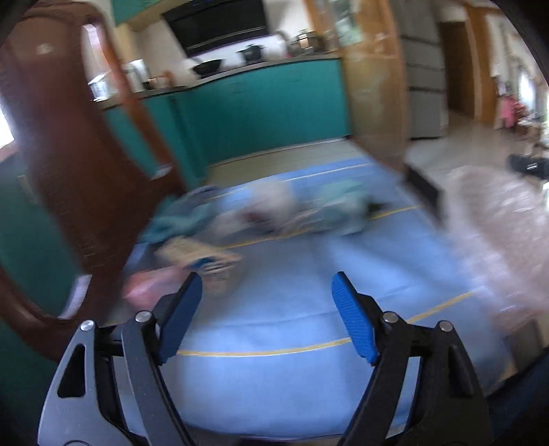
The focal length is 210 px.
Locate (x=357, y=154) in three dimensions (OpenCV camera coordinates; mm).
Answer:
(682, -492, 1432)

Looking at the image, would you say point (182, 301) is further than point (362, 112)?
No

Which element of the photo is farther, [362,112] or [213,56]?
[213,56]

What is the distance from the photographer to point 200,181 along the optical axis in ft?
4.886

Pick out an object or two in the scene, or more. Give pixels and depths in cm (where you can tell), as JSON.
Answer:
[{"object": "white wad", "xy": [271, 202], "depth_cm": 26.5}, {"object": "printed card", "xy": [199, 256], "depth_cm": 26.2}, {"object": "dark wooden chair", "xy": [86, 154]}, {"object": "pink scrap", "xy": [148, 288], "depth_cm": 18.0}, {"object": "blue cloth", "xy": [275, 319], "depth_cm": 19.0}, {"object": "teal mask", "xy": [343, 209], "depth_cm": 23.2}]

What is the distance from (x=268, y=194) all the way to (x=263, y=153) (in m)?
1.595

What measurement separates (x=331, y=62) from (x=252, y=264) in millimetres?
1757

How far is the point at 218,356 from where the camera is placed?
0.169 m

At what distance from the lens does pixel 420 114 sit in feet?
4.376

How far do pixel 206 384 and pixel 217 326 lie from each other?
0.217 feet

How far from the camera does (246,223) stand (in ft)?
0.991

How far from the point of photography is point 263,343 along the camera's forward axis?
0.172 metres

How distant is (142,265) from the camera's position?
0.862ft

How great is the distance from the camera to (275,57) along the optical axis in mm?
1570

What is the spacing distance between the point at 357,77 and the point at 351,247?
150.3cm

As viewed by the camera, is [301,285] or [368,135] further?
[368,135]

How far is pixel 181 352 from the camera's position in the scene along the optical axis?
0.578ft

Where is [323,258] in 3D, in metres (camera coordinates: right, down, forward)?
(0.065, 0.044, 0.234)
